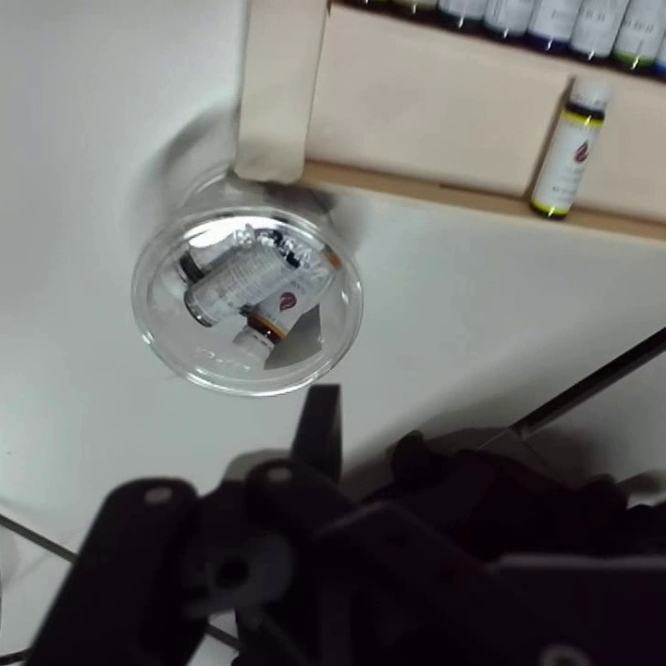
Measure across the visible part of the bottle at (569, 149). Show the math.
Real size ≈ 7.8 cm
Opposite edges: (544, 217), (595, 81)
Size in the image = √((595 − 544)² + (217 − 81)²) = 145 px
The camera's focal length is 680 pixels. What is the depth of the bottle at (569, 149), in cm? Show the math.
Distance = focal length × real size / size in the image = 680 × 7.8 / 145 = 36.6 cm
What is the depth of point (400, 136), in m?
0.385
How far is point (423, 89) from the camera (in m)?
0.372
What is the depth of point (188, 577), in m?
0.109
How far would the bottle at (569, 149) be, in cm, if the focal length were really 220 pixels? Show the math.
Distance = focal length × real size / size in the image = 220 × 7.8 / 145 = 11.8 cm
